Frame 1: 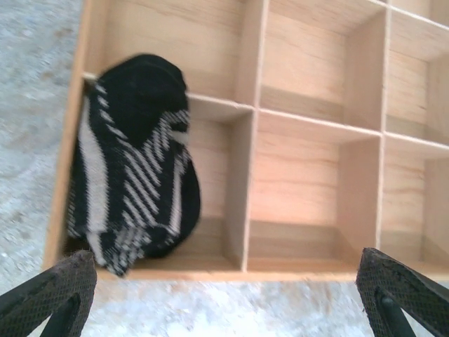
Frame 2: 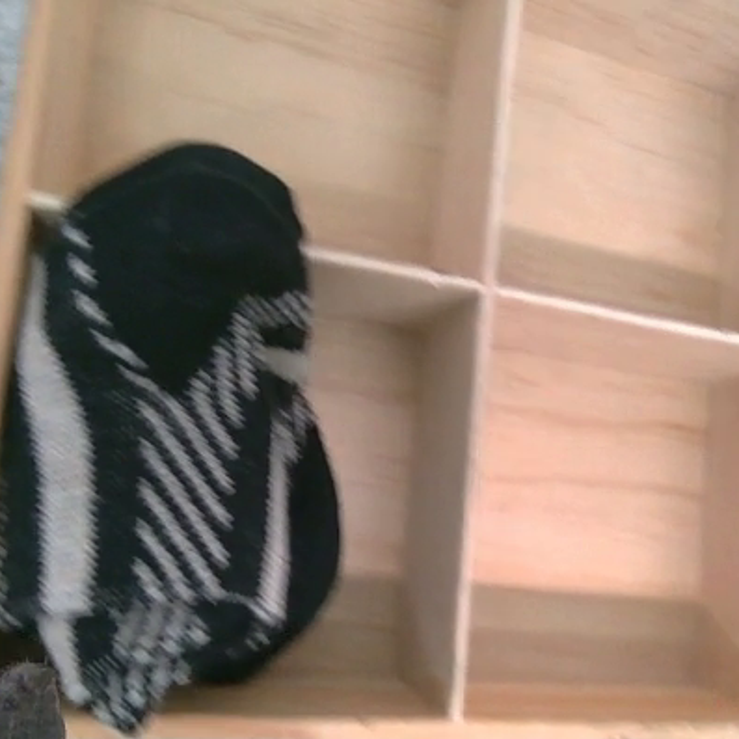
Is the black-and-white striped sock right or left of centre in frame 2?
Left
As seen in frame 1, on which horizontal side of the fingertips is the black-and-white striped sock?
Left
